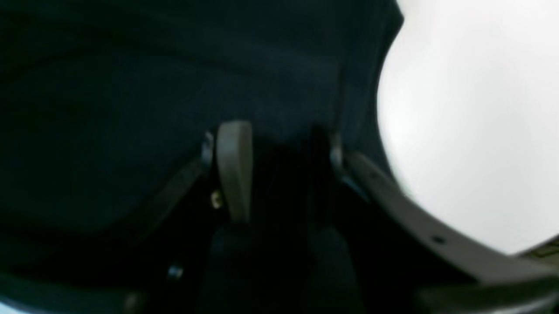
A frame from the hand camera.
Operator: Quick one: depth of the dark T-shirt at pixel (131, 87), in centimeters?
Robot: about 13 centimeters
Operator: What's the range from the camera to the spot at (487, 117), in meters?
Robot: about 0.16 meters
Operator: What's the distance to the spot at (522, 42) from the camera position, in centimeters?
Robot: about 17 centimeters
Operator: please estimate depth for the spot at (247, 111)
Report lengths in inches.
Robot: about 5 inches
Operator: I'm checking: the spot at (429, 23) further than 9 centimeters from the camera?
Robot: yes
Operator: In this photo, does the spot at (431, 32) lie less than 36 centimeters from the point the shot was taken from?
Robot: yes
